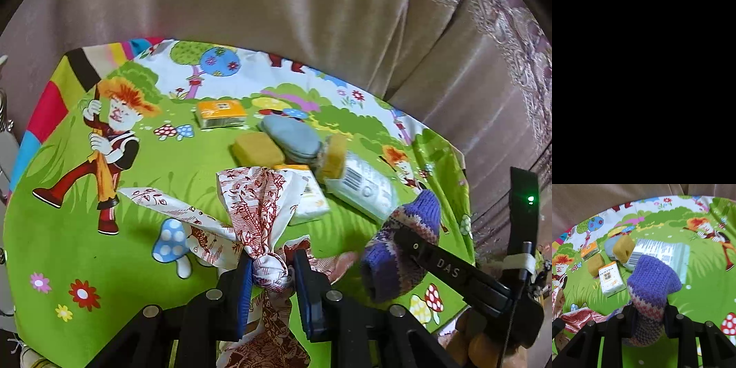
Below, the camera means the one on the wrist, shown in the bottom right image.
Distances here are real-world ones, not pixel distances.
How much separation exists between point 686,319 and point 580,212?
0.59 metres

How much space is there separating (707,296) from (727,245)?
192 mm

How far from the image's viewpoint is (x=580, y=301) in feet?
0.76

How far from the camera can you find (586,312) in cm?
16.3

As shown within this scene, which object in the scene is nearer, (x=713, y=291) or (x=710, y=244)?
(x=713, y=291)

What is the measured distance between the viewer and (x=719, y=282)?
0.17 metres

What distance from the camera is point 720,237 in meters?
0.24

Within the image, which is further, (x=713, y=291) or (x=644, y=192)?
(x=644, y=192)

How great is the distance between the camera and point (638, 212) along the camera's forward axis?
402 millimetres

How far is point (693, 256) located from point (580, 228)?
57.6cm

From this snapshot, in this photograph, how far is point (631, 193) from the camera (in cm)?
35.2

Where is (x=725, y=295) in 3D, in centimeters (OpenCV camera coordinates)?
(16.8, 4.4, 15.3)

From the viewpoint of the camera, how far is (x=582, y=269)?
301 mm

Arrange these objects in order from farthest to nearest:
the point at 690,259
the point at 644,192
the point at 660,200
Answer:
1. the point at 660,200
2. the point at 644,192
3. the point at 690,259

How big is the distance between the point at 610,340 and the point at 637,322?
41 millimetres

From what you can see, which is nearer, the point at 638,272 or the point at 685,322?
the point at 685,322

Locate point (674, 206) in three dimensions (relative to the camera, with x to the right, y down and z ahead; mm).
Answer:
(140, -326, 370)

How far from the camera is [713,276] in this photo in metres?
0.18

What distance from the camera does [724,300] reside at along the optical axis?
14.9cm

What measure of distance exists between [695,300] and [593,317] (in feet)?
0.65

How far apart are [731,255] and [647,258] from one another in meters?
0.26

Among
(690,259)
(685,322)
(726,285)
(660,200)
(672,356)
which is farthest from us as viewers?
(660,200)

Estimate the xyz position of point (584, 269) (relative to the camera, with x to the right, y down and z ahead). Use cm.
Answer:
(-19.9, -1.8, 29.4)
